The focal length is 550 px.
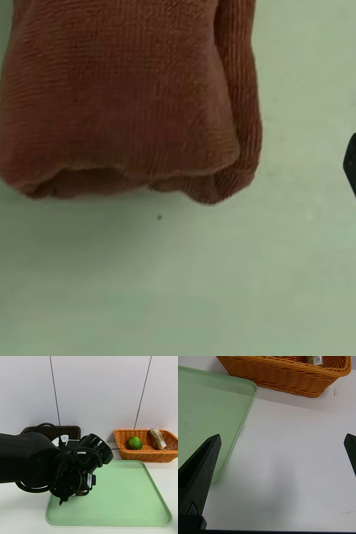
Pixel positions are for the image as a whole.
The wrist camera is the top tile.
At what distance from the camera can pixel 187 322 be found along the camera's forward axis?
20.1cm

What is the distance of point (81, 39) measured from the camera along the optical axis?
12.8 centimetres

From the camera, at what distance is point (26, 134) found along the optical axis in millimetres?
133

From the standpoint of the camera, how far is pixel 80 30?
12.8cm

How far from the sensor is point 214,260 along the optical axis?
0.660 ft

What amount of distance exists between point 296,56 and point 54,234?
10.7 cm

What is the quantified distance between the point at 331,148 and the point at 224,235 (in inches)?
1.92

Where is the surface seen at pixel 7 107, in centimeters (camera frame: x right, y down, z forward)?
(-4.4, -1.8, 13.6)

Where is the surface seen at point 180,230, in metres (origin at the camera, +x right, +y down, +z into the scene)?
(0.000, 0.018, 0.199)

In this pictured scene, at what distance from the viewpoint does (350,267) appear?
0.676ft

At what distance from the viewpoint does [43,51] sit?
0.424ft

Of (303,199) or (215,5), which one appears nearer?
(215,5)

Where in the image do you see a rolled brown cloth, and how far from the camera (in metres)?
[130, 26], 0.129 metres

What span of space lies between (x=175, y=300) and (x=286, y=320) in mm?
40

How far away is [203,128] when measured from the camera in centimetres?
14.1

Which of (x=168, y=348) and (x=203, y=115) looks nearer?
(x=203, y=115)
